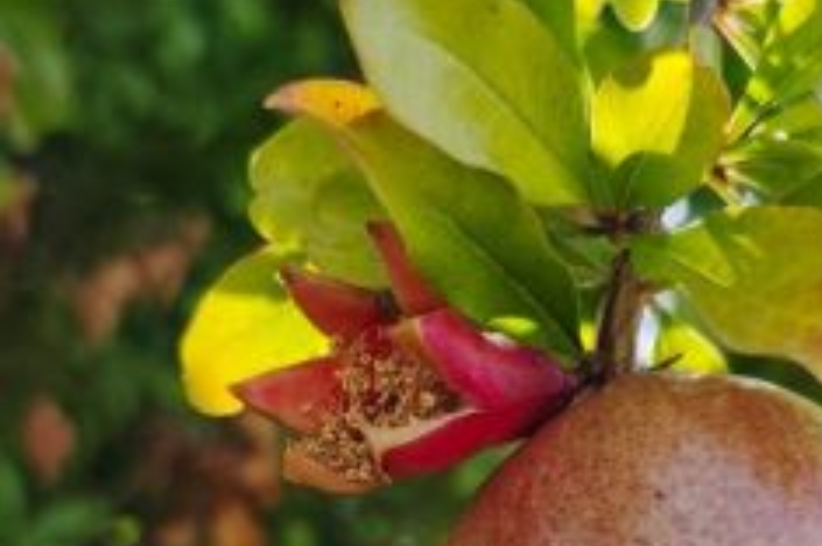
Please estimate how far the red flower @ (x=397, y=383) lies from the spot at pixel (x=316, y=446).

Roughly 1.0 cm

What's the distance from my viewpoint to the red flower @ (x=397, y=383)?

Roughly 28.2 cm

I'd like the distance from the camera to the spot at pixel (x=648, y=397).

Roughly 27.4 cm

